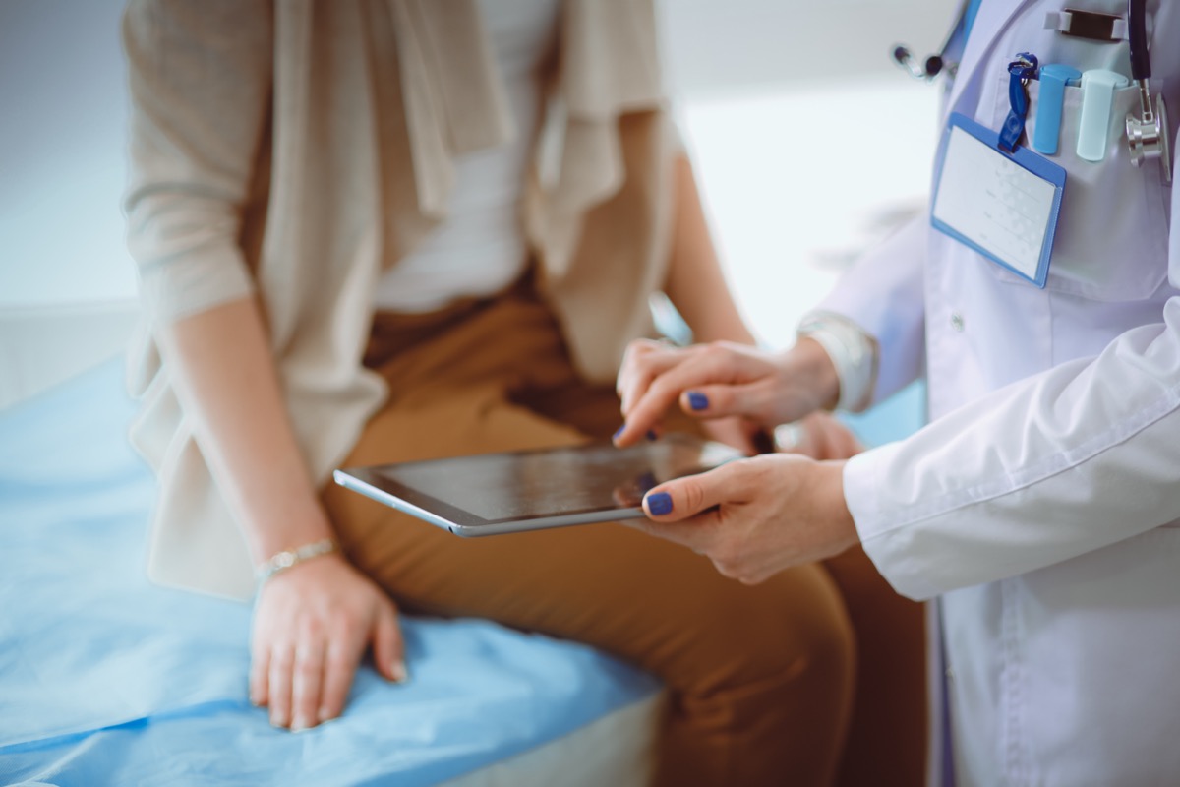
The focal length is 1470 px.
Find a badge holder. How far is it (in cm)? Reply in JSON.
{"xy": [999, 187], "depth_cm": 79.6}
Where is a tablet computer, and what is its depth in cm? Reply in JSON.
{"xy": [536, 484], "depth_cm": 83.1}
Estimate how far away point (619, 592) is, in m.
0.94
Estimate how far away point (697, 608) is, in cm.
94.3
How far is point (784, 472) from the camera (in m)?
0.82
